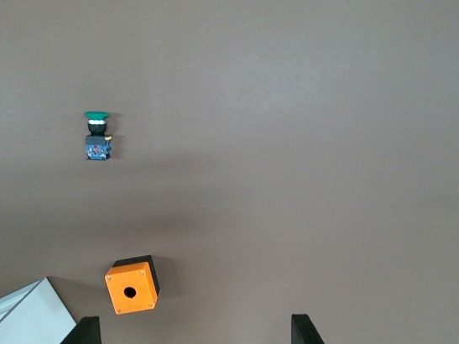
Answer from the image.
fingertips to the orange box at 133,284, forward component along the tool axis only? 388 mm
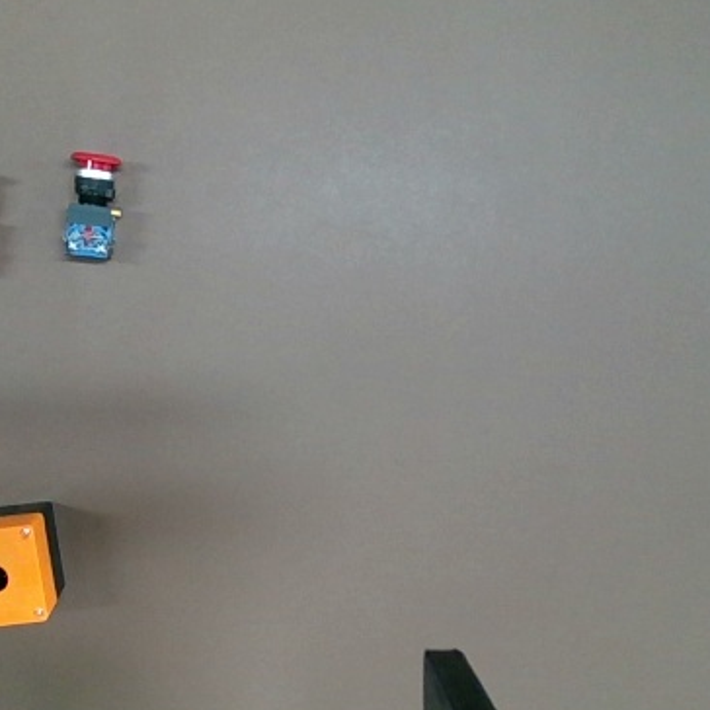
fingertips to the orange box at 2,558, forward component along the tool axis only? 396 mm
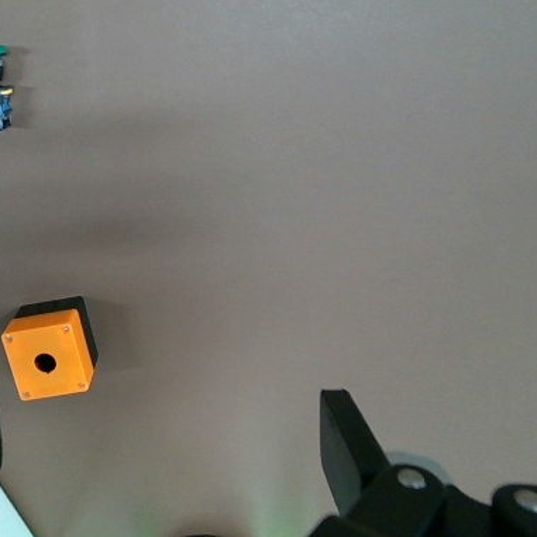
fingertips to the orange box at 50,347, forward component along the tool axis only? 363 mm
